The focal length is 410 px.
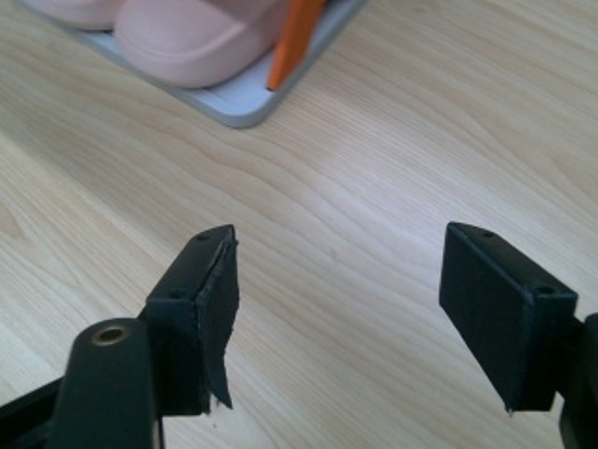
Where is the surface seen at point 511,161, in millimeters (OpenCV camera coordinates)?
(135, -40, 255)

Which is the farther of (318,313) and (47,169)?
(47,169)

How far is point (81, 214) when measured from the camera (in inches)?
9.62

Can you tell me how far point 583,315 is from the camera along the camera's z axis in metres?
0.221

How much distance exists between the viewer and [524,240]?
0.237 meters

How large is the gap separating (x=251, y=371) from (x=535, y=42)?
0.298 meters

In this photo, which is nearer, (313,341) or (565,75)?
(313,341)

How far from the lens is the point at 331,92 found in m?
0.276

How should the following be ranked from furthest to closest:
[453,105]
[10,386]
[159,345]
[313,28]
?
[453,105] → [313,28] → [10,386] → [159,345]

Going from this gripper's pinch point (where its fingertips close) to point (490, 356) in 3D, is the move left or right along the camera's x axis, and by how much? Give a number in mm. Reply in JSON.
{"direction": "right", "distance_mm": 30}

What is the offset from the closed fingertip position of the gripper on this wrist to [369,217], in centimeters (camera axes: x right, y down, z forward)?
(3.1, -1.2, 13.0)

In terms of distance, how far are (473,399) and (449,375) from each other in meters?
0.016

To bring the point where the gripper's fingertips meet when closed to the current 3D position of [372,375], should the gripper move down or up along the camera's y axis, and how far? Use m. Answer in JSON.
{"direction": "down", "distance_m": 0.070}

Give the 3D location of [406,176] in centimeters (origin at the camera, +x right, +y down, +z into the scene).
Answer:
(6.7, -3.0, 25.2)

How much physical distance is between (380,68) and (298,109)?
6.7 centimetres

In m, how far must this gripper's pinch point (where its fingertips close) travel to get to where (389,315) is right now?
0.123

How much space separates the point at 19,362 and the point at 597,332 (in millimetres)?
251

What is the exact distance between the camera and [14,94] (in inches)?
10.91

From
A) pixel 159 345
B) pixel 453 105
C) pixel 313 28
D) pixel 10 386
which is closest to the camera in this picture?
pixel 159 345

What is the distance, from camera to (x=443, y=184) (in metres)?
0.250

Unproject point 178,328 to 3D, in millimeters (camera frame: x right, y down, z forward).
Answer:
(-22, 19, 73)

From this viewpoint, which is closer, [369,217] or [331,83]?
[369,217]

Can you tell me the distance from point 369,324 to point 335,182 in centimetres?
8.8

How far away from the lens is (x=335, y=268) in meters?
0.231

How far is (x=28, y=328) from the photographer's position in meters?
0.220

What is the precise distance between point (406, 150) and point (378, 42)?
0.091 m

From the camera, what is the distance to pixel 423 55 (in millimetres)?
287
